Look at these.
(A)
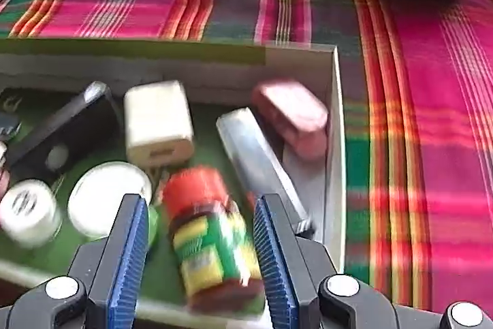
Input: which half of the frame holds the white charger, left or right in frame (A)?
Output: left
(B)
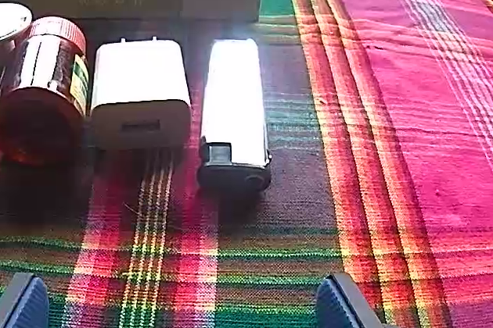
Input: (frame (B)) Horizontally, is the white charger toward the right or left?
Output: left
